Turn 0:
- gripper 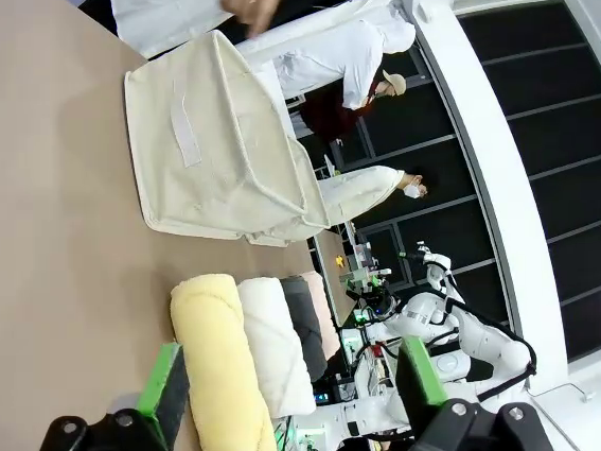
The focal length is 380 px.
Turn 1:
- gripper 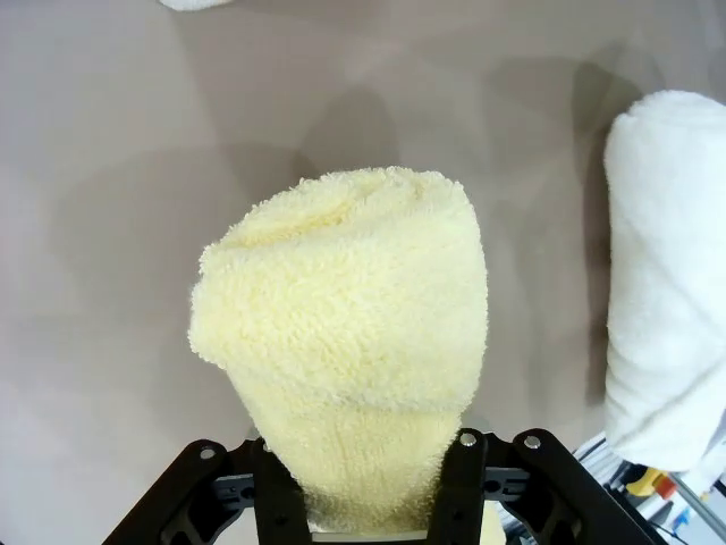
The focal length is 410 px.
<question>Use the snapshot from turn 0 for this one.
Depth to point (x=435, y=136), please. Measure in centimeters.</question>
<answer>About 403.7 centimeters.</answer>
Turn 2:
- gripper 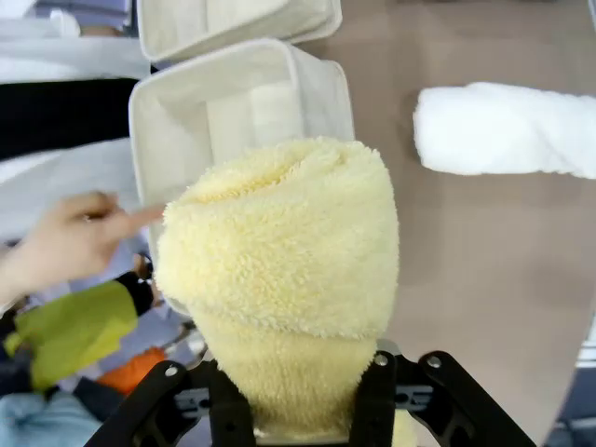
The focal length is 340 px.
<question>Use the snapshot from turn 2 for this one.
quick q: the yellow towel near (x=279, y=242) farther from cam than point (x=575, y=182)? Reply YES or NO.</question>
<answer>NO</answer>
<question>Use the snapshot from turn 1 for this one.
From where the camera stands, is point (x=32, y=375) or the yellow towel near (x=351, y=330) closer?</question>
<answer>It looks like the yellow towel near (x=351, y=330) is nearer.</answer>
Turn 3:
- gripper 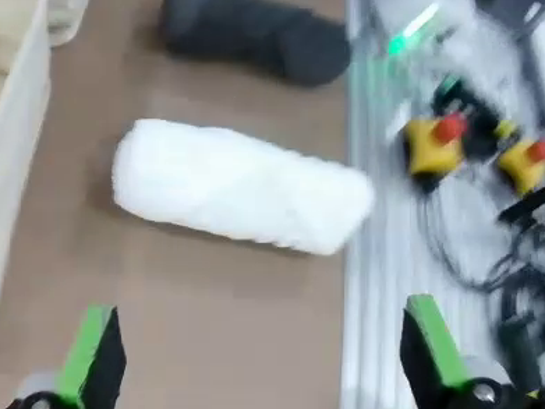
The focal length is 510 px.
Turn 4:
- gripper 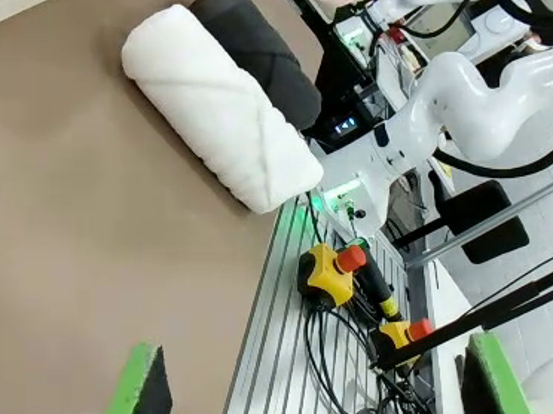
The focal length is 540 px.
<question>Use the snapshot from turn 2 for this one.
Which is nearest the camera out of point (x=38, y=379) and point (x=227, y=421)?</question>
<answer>It looks like point (x=227, y=421) is nearer.</answer>
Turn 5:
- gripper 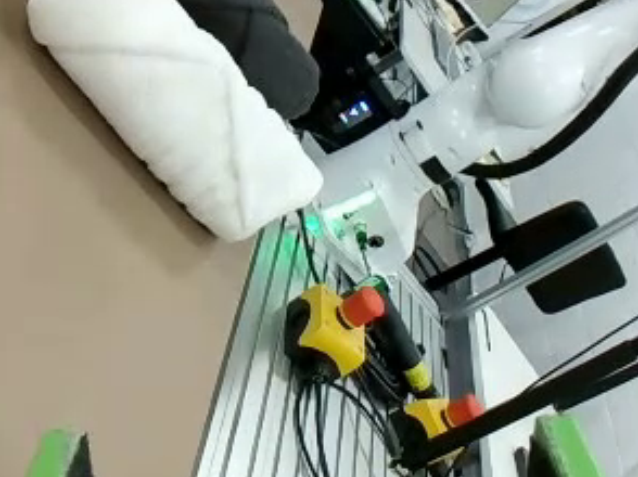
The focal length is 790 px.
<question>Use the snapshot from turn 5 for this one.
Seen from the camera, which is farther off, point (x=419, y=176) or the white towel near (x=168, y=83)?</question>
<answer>Point (x=419, y=176), it's more distant.</answer>
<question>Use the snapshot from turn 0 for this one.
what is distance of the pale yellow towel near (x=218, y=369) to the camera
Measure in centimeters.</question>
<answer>The pale yellow towel near (x=218, y=369) sits about 36.8 centimeters away.</answer>
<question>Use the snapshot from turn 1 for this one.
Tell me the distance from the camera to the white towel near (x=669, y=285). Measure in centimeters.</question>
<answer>Close to 14.7 centimeters.</answer>
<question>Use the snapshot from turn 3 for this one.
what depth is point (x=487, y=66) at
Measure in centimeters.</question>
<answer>Approximately 95.7 centimeters.</answer>
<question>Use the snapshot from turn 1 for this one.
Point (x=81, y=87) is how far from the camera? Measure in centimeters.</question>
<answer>Close to 11.8 centimeters.</answer>
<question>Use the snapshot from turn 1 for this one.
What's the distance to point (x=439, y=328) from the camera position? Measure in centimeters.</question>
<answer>8.2 centimeters, roughly.</answer>
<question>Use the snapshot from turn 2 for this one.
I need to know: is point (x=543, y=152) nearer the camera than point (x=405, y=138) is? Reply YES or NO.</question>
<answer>YES</answer>
